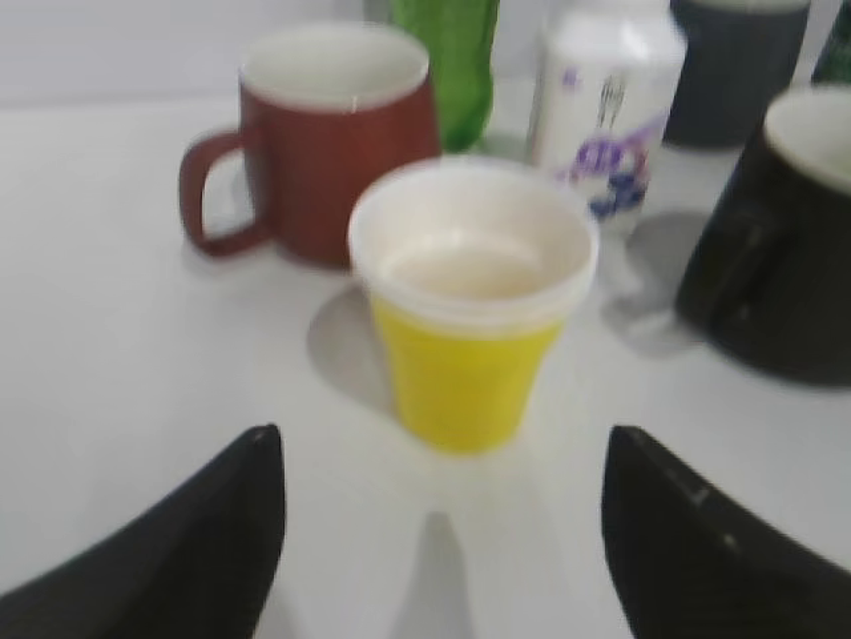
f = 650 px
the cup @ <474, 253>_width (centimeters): 6.5
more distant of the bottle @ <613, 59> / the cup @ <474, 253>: bottle
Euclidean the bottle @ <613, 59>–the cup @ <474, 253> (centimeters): 10.5
